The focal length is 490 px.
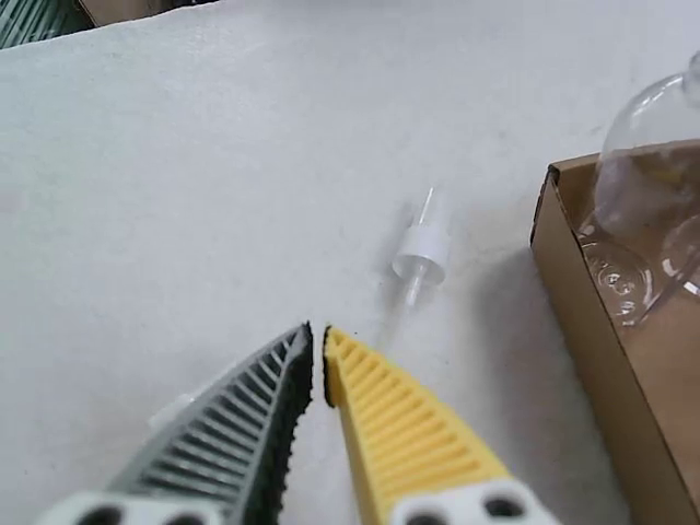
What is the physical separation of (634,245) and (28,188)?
1.064ft

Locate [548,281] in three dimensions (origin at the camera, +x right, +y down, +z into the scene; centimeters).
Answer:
(8.2, 0.7, 20.5)

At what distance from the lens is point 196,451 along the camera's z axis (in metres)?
0.087

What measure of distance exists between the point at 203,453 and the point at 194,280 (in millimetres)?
166

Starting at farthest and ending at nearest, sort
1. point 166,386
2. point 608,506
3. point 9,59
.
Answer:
point 9,59
point 166,386
point 608,506

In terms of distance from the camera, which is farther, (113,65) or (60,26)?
(60,26)

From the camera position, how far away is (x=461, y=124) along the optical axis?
0.901 feet

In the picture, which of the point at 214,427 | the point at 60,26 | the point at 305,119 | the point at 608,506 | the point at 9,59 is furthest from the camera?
the point at 60,26

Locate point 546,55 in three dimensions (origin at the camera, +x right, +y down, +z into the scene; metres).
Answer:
(0.117, -0.125, 0.296)

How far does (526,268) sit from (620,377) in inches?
3.04

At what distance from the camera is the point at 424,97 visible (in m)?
0.290

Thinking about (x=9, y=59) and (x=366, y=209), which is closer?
(x=366, y=209)

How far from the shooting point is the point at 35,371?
22.7 centimetres

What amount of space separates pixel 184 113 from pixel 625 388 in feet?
0.926

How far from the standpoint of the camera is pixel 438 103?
286mm

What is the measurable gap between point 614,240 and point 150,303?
0.212m

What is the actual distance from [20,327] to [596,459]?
260 mm

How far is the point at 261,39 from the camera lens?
1.127ft

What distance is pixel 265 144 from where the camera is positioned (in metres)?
0.287

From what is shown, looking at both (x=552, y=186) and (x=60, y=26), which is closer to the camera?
(x=552, y=186)

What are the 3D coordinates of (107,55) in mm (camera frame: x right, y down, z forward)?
(-175, -151, 358)

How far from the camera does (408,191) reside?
10.00 inches

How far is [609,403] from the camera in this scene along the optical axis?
163mm
